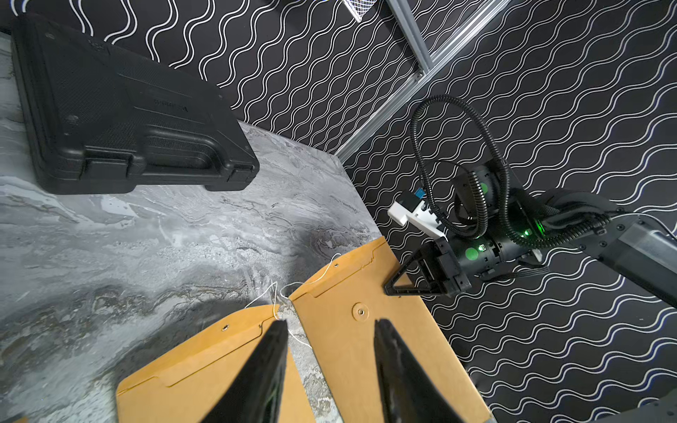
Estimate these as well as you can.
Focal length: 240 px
How far is the round button fastener at [360, 311] from me, looking through this camera in centimeters? Digits only. Answer: 33.5
Which of these two is further from the camera: the flat brown paper file bag at [352, 341], the surface at [350, 68]? Answer: surface at [350, 68]
The black wave-patterned wall at [549, 73]: how much farther than the surface at [321, 306] in centimeters? Digits only. Answer: 23.7
Next, the distance between the grey marbled tabletop at [146, 238] and the surface at [197, 376]. Answer in centimeters. Digits only. Answer: 14.5
closer one? the grey marbled tabletop at [146, 238] / the surface at [105, 170] Answer: surface at [105, 170]
